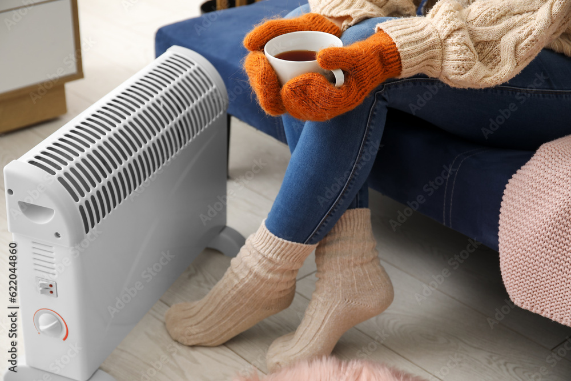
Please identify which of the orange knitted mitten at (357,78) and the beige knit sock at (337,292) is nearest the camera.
Between the orange knitted mitten at (357,78) and the beige knit sock at (337,292), the one that comes first in depth is the orange knitted mitten.
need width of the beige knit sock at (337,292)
The breadth of the beige knit sock at (337,292) is about 10.9 cm.
